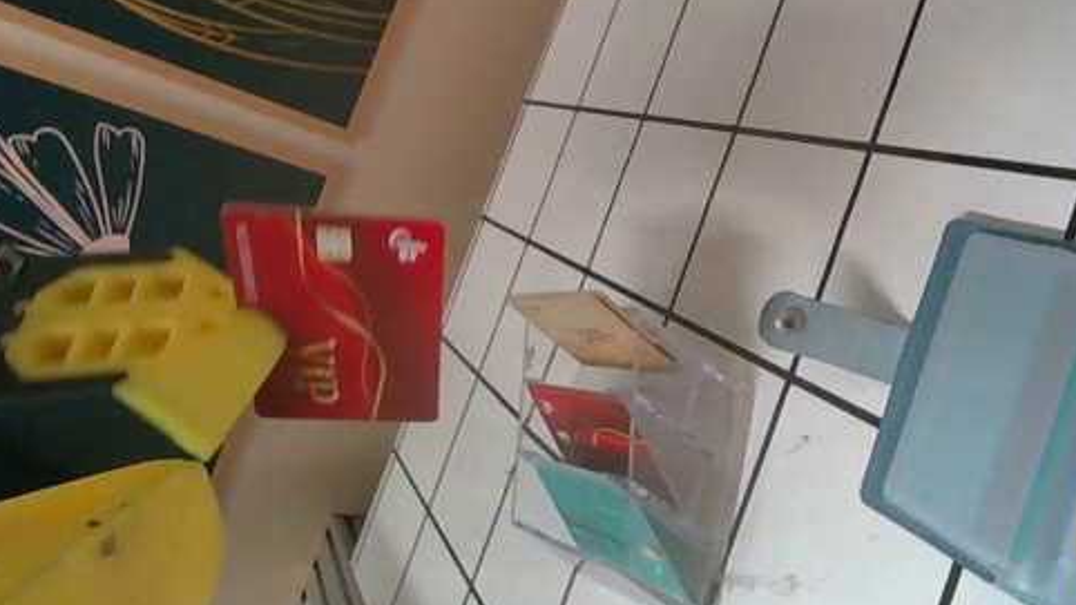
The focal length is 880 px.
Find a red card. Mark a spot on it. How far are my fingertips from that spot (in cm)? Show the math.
Where the fingertips would meet: pixel (648, 502), depth ≈ 9.3 cm
Red card: pixel (335, 313), depth ≈ 23.2 cm
Forward = object depth − fingertip depth = 23.2 − 9.3 = 13.9 cm
Right of the fingertips ≈ -7.9 cm
Down from the fingertips ≈ 0.2 cm
Straight-line distance = √(forward² + right² + down²) = √(13.9² + (-7.9)² + 0.2²) = 16.0 cm
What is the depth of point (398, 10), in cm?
74.3
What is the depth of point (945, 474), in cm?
27.6
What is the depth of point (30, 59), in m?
0.633
